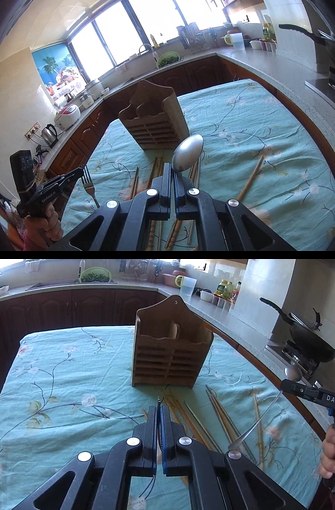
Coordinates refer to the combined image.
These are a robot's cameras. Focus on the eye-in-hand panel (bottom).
<question>Quick check: width of the wooden utensil holder at pixel [171, 346]?
(A) 8.7 centimeters
(B) 15.7 centimeters</question>
<answer>B</answer>
<question>Tell me the distance between the floral teal tablecloth at pixel [61, 374] and the wooden utensil holder at pixel [171, 346].
(A) 12.9 centimeters
(B) 6.2 centimeters
(C) 26.9 centimeters
(D) 3.0 centimeters</question>
<answer>C</answer>
